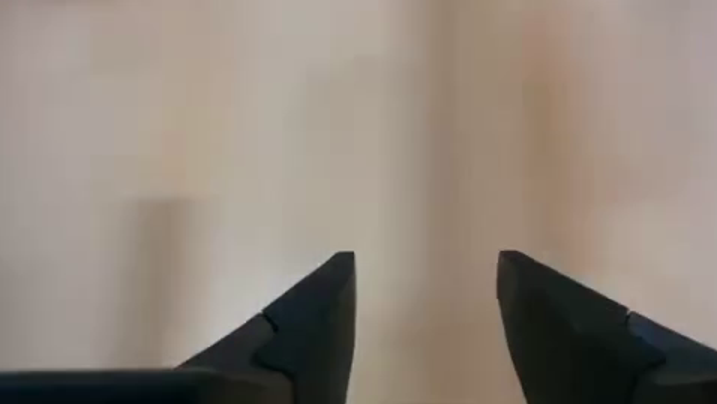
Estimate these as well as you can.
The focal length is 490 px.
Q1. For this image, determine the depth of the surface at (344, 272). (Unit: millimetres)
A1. Close to 93 millimetres.

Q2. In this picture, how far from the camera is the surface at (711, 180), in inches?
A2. Roughly 8.7 inches from the viewpoint.

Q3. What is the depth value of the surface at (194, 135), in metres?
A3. That's 0.232 metres.

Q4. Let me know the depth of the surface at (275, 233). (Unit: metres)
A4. Around 0.221 metres.

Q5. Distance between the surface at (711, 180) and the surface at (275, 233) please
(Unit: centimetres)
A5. roughly 20.6 centimetres

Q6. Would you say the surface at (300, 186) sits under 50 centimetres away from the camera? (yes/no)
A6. Yes

